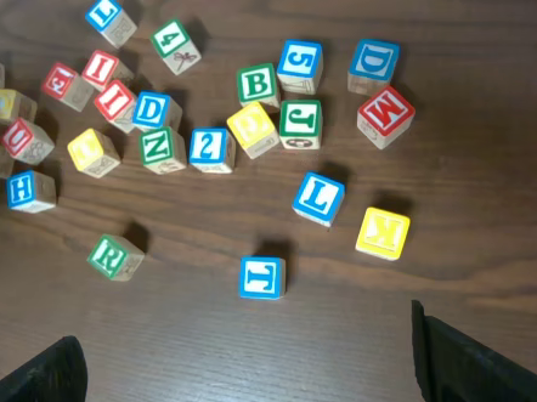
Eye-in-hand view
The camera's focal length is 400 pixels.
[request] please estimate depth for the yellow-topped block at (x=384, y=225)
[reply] 10.8 inches
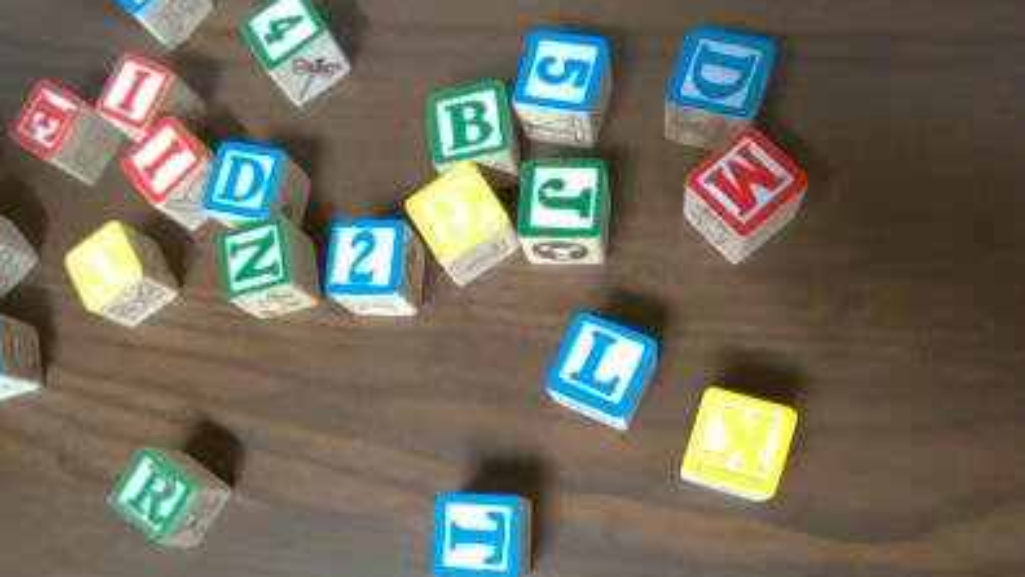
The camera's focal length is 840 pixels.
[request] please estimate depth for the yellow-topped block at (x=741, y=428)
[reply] 10.8 inches
